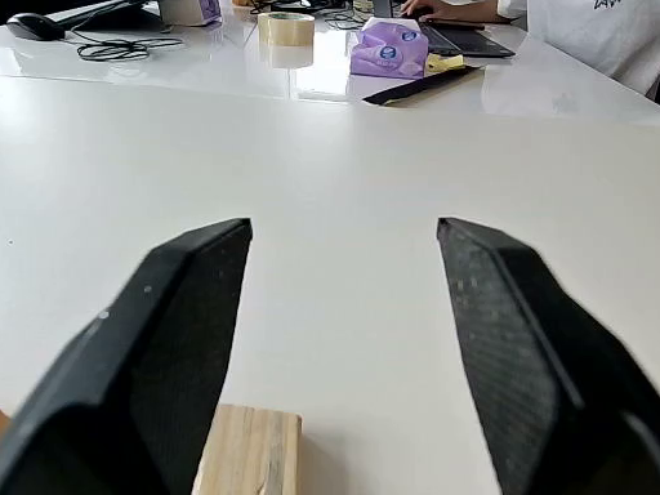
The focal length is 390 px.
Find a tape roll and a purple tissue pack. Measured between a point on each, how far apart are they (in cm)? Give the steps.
Tape roll: pixel (281, 27), depth: about 72.6 cm
Purple tissue pack: pixel (393, 50), depth: about 58.0 cm
Difference in the image plane: about 22.0 cm
Depth difference = 72.6 - 58.0 = 14.6 cm
Straight-line distance = sqrt(difference in the image plane^2 + depth difference^2) = sqrt(22.0^2 + 14.6^2) = 26.4 cm
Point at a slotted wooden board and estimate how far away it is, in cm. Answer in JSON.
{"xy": [250, 455], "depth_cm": 13.5}
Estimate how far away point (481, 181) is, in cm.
34.2
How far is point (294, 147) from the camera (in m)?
0.376
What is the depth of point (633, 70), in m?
0.830
